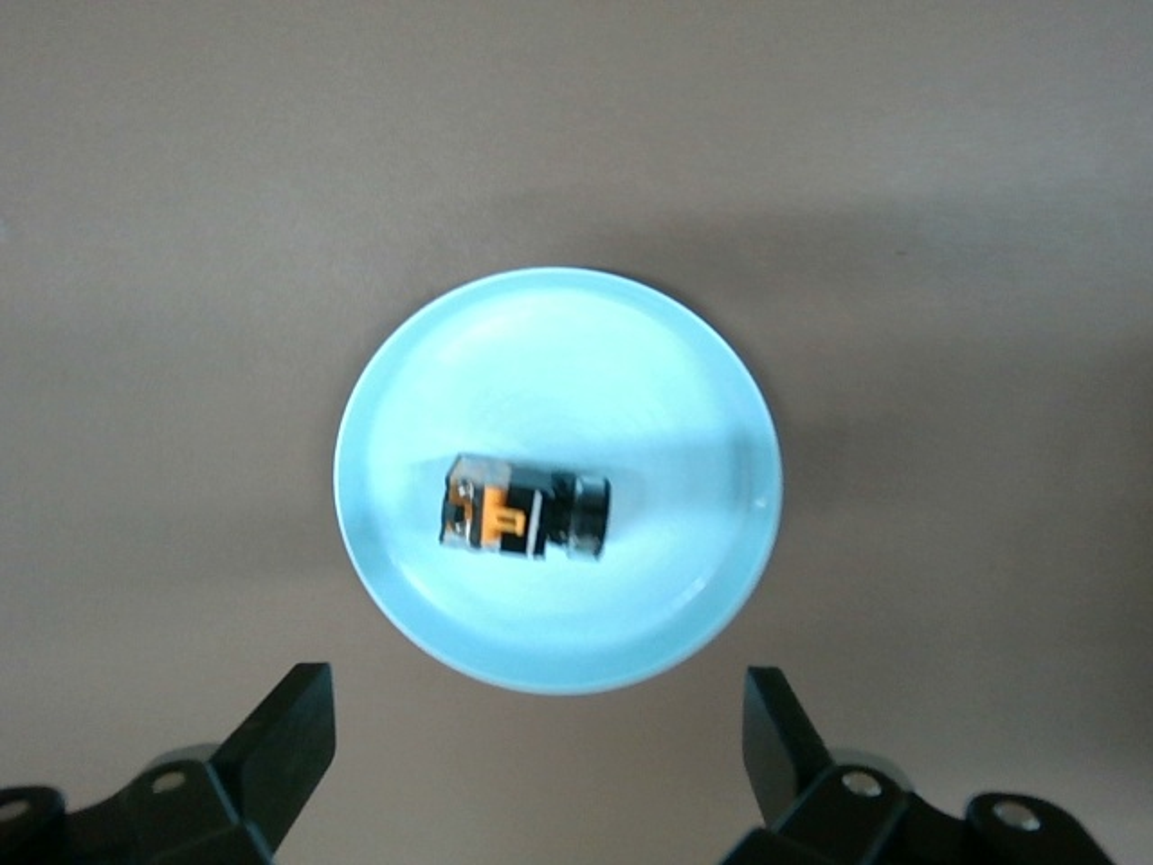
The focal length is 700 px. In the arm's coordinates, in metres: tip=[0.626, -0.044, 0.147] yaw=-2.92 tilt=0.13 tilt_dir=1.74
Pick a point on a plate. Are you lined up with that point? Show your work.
Plate: pixel (705, 413)
Spot straight below the gripper: (558, 529)
Offset right in the image ≈ 0.062 m
Offset up in the image ≈ 0.042 m
Image right, in the arm's axes = (cos(yaw), sin(yaw)) = (cos(-2.92), sin(-2.92)) = (-0.976, -0.220)
Image up, in the arm's axes = (-sin(yaw), cos(yaw)) = (0.220, -0.976)
Move = offset right × image right + offset up × image up = 0.062 × (-0.976, -0.220) + 0.042 × (0.220, -0.976) = (-0.051, -0.055) m
Target = tip + move = (0.626, -0.044) + (-0.051, -0.055) = (0.575, -0.099) m
Distance to move = √((-0.051)² + (-0.055)²) = 0.075 m
Lined up (within 0.02 m)? 0.075 ≥ 0.02, so no
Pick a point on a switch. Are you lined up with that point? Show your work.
Switch: pixel (526, 512)
Spot straight below the gripper: (558, 529)
Offset right in the image ≈ -0.012 m
Offset up in the image ≈ 0.009 m
Image right, in the arm's axes = (cos(yaw), sin(yaw)) = (cos(-2.92), sin(-2.92)) = (-0.976, -0.220)
Image up, in the arm's axes = (-sin(yaw), cos(yaw)) = (0.220, -0.976)
Move = offset right × image right + offset up × image up = -0.012 × (-0.976, -0.220) + 0.009 × (0.220, -0.976) = (0.014, -0.006) m
Target = tip + move = (0.626, -0.044) + (0.014, -0.006) = (0.640, -0.050) m
Distance to move = √(0.014² + (-0.006)²) = 0.015 m
Lined up (within 0.02 m)? 0.015 < 0.02, so yes
